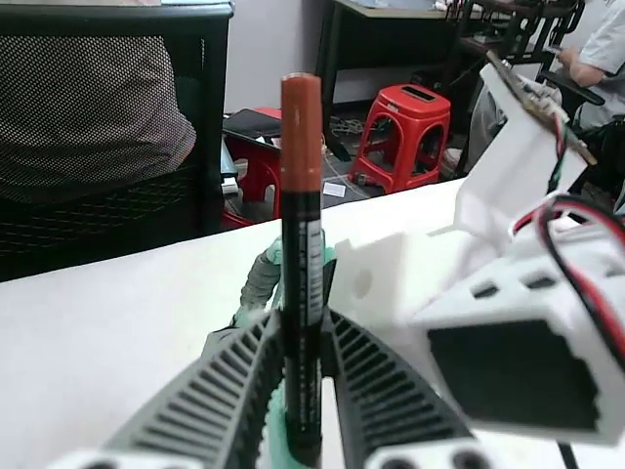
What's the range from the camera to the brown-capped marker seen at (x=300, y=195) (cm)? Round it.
That's 11 cm.

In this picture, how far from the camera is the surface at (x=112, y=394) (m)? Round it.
Maybe 0.37 m.

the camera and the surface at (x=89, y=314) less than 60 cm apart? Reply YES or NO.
YES

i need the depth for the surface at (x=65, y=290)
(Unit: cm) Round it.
It's 45 cm away.

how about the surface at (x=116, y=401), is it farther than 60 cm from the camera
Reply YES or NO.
NO

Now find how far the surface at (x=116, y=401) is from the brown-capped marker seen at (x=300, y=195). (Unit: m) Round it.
Estimated: 0.33 m.

